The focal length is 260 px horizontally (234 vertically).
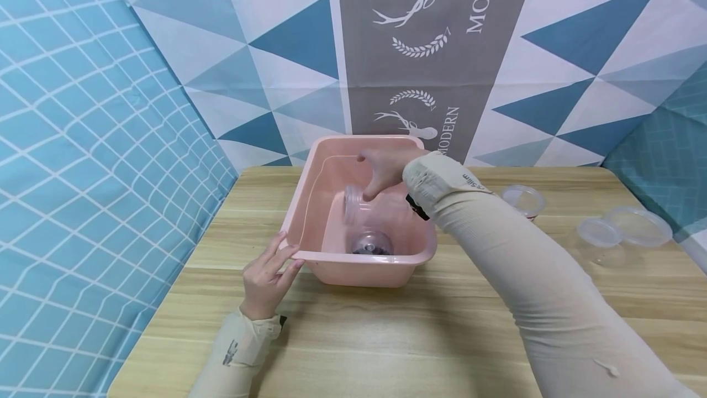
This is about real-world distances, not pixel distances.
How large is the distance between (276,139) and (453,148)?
1.539 feet

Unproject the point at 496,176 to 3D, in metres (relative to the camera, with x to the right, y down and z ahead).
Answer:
(0.361, -0.064, 0.677)

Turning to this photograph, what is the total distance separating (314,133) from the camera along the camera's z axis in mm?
662

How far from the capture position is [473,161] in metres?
0.694

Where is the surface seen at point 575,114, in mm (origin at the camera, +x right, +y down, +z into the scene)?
(472, -205, 560)

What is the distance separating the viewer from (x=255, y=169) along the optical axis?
0.768m

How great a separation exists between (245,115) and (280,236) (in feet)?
1.381

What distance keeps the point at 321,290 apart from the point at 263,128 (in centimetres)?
47.4

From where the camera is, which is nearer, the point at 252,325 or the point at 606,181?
the point at 252,325

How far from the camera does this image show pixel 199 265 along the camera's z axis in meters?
0.538

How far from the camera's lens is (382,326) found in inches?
17.23

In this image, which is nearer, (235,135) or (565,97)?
(565,97)

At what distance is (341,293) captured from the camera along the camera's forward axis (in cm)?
48.2

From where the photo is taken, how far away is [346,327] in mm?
439

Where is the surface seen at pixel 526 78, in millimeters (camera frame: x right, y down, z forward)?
(331, -264, 509)

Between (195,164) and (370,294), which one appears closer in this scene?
(370,294)

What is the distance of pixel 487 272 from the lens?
22.7 centimetres

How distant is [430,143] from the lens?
649mm

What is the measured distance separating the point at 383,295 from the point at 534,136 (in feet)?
1.775

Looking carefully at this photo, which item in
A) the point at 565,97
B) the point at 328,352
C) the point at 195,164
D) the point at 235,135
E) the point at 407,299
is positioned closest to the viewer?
the point at 328,352

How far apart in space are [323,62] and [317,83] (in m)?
0.048

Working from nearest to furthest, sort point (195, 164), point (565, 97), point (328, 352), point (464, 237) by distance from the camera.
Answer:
point (464, 237) < point (328, 352) < point (565, 97) < point (195, 164)

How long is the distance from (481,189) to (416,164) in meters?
0.069
